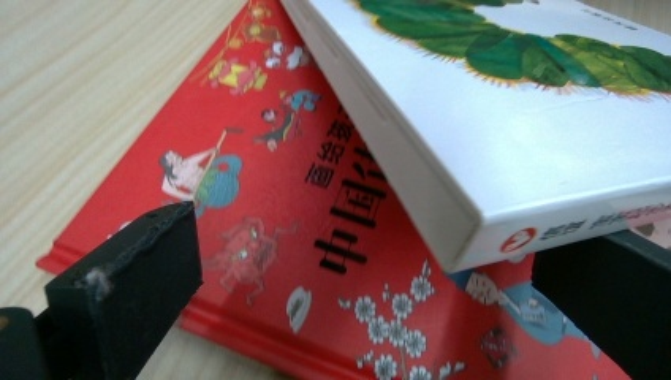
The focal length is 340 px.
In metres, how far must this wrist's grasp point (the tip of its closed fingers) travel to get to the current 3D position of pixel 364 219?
0.009

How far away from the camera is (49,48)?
0.561ft

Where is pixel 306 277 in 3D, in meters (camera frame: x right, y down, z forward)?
(-0.009, 0.029, 0.110)

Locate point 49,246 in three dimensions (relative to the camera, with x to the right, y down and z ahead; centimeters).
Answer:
(-10.3, 2.1, 12.3)

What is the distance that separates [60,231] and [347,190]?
0.351ft

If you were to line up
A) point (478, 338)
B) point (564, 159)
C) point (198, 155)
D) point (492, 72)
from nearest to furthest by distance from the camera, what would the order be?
1. point (564, 159)
2. point (492, 72)
3. point (478, 338)
4. point (198, 155)

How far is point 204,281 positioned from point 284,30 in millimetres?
121

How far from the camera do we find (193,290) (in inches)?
3.16

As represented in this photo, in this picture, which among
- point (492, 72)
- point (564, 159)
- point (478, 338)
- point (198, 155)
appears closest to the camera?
point (564, 159)

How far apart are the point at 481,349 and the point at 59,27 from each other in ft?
0.797

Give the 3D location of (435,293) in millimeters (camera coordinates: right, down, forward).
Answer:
(33, 33, 109)

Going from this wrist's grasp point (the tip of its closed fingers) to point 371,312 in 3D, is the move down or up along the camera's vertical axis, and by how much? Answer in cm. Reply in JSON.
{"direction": "down", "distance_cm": 3.2}

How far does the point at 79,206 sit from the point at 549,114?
0.512 feet

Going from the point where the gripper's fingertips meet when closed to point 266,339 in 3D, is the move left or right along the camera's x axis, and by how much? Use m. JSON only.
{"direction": "left", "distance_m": 0.031}

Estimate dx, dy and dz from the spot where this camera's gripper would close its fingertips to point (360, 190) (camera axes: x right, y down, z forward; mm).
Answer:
(-1, -6, 13)

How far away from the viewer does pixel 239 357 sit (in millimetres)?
108

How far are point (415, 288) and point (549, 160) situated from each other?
64 mm

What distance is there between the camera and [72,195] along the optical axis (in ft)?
0.435

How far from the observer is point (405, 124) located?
2.54 inches

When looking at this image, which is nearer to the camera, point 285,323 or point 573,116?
point 573,116

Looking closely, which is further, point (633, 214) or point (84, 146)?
point (84, 146)

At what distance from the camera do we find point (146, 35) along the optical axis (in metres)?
0.178

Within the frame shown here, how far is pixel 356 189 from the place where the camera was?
0.126m

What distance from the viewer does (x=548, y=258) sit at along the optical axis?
0.080 meters

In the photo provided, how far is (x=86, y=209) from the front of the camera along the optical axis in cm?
11.9

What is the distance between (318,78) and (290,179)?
0.052 metres

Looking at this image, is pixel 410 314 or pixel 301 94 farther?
pixel 301 94
